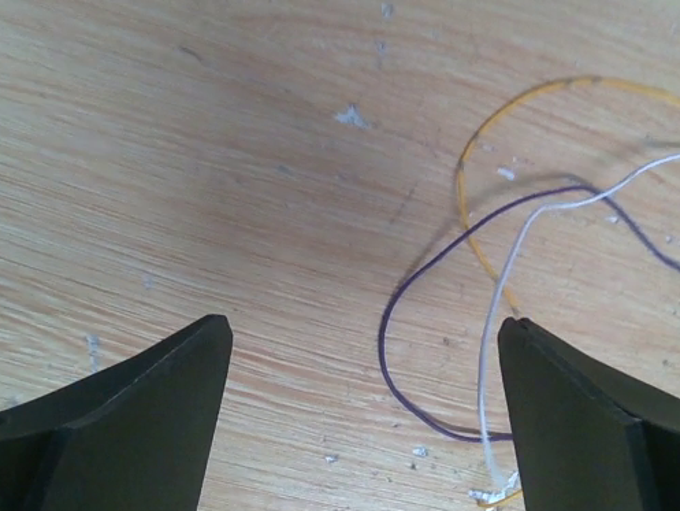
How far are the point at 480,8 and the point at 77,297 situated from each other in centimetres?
18.6

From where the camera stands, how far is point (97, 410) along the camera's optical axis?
0.082m

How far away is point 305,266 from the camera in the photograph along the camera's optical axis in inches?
7.88

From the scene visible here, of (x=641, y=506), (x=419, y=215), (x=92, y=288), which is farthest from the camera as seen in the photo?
(x=419, y=215)

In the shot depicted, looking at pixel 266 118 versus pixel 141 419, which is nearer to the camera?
pixel 141 419

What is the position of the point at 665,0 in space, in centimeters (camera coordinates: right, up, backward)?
(14.2, 11.1, -22.9)

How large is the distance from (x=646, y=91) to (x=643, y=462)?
0.208 metres

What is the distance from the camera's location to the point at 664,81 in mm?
229

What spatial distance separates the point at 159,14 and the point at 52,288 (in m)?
0.101

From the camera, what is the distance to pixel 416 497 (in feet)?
0.690

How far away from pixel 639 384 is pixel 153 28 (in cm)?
18.3

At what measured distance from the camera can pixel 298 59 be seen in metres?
0.198

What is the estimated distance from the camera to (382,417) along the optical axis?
0.679 feet

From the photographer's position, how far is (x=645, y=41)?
22.7 centimetres

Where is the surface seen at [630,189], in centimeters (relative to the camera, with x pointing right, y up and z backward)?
(12.5, 2.8, -22.6)

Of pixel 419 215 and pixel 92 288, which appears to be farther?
pixel 419 215

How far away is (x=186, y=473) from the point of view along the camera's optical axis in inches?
4.55
